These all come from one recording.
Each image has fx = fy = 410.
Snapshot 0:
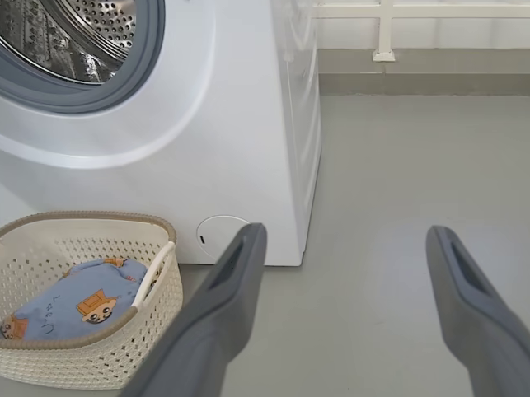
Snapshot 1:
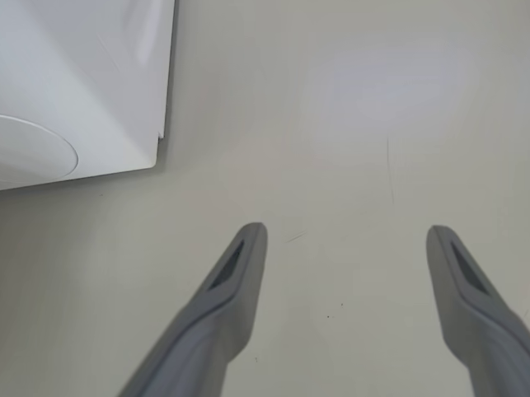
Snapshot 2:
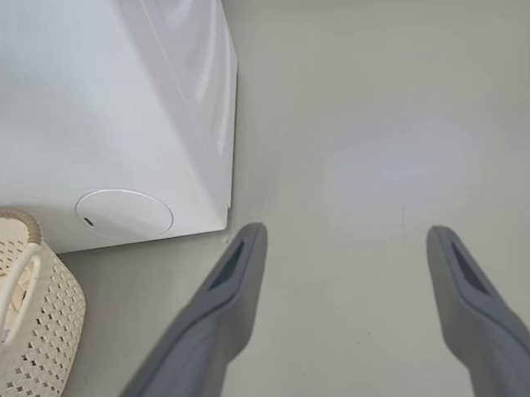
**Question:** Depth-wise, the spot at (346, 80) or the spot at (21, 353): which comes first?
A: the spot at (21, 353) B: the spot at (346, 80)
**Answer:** A

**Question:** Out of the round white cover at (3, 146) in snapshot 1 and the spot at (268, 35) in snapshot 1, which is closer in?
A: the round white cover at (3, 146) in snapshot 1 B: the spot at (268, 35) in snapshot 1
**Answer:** A

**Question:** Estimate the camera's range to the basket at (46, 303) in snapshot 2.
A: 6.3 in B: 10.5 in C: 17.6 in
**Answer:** C

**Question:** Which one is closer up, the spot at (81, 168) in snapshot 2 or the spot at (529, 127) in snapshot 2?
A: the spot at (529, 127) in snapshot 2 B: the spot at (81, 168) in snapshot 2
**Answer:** B

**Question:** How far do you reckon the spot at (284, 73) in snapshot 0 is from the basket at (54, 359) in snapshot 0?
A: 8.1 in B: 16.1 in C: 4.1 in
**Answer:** B

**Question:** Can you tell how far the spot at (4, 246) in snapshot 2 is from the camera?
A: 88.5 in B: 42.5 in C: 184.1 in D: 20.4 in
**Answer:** D

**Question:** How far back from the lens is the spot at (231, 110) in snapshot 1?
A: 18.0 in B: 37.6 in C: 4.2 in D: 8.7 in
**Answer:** A

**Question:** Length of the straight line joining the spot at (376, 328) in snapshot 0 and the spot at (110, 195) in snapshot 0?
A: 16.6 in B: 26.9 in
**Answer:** A

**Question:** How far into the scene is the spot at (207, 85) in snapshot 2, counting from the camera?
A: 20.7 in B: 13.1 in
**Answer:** A

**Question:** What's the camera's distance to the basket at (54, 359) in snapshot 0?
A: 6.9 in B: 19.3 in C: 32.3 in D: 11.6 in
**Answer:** B

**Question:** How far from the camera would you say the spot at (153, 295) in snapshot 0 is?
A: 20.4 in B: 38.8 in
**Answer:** A

